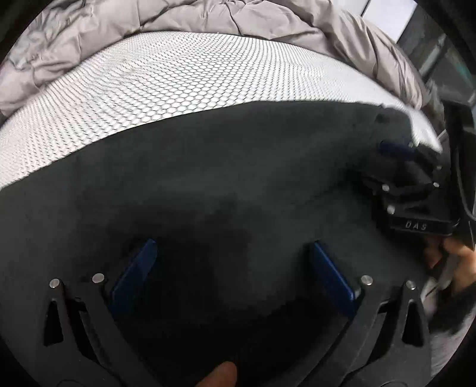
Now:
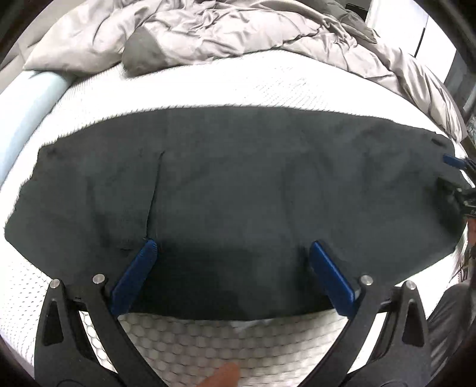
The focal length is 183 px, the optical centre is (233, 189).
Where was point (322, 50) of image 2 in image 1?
[198, 17]
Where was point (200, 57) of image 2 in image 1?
[32, 91]
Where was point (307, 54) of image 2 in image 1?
[176, 27]
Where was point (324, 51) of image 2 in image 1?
[202, 17]
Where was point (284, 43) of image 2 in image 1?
[145, 24]
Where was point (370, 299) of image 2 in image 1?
on the gripper
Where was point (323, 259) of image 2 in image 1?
on the gripper
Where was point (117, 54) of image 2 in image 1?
out of view
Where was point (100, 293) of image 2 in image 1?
on the gripper
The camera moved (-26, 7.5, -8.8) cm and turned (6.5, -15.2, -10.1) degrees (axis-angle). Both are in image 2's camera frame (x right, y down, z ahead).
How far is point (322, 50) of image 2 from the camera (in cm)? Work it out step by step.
Match in image 1: (198, 17)
Lens distortion: too large to triangulate
Depth by eye ≈ 49.1 cm
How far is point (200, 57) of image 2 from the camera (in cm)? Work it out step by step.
Match in image 1: (32, 91)
Lens distortion: too large to triangulate
Depth by eye ≈ 36.8 cm
